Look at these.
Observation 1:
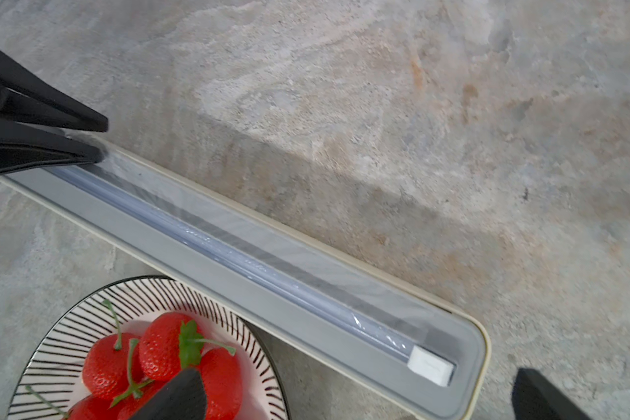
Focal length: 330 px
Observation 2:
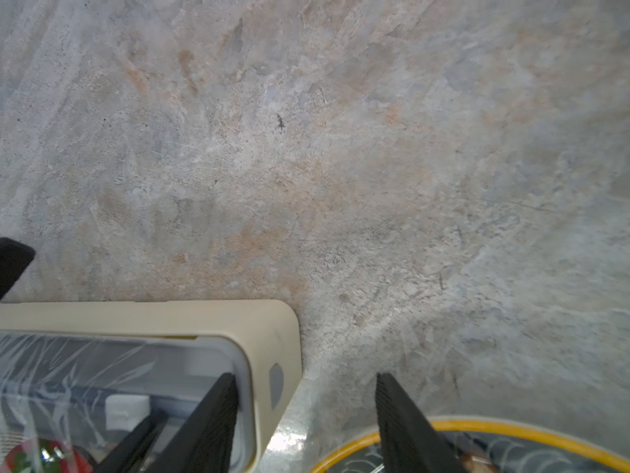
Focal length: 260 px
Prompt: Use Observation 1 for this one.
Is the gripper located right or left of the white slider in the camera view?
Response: Left

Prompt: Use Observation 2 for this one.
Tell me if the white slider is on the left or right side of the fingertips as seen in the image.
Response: Left

